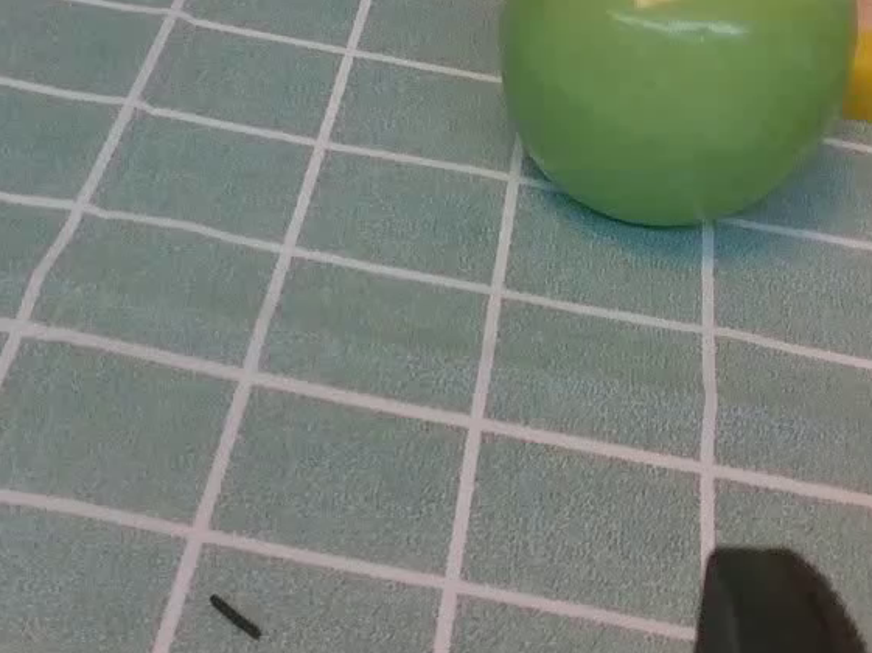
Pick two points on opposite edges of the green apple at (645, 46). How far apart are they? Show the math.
Real span ~ 7.8 cm
Endpoints: (501, 46), (854, 46)
Span in the image = 854 - 501 = 353 px
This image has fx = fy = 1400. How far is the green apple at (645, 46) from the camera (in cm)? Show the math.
Depth = focal length * real span / span in the image = 1400 * 7.8 / 353 = 30.9 cm
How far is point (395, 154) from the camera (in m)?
0.350
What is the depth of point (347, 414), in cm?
28.6
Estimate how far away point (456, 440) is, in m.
0.285
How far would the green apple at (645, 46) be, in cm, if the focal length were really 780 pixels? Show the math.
Depth = focal length * real span / span in the image = 780 * 7.8 / 353 = 17.2 cm
